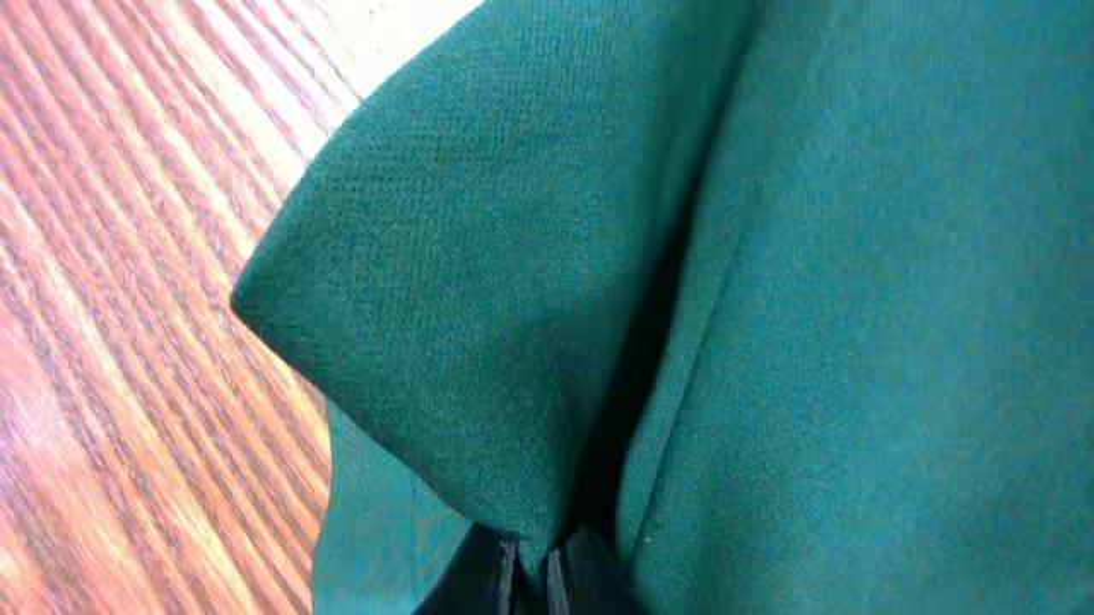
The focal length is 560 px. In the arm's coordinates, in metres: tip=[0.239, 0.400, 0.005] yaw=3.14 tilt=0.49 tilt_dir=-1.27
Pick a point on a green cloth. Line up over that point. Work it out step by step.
Green cloth: pixel (792, 171)
Where the gripper would land: (554, 482)
Gap right in the image ≈ 0.045 m
Gap up in the image ≈ 0.061 m
Image right, in the arm's axes = (cos(yaw), sin(yaw)) = (cos(3.14), sin(3.14)) = (-1.000, 0.002)
Image up, in the arm's axes = (-sin(yaw), cos(yaw)) = (-0.002, -1.000)
Move = gap right * image right + gap up * image up = 0.045 * (-1.000, 0.002) + 0.061 * (-0.002, -1.000) = (-0.045, -0.061) m
New position = tip + move = (0.239, 0.400) + (-0.045, -0.061) = (0.194, 0.339) m
Distance to move = sqrt((-0.045)^2 + (-0.061)^2) = 0.076 m
Lined up before moving (within 0.02 m)? 0.076 >= 0.02, so no
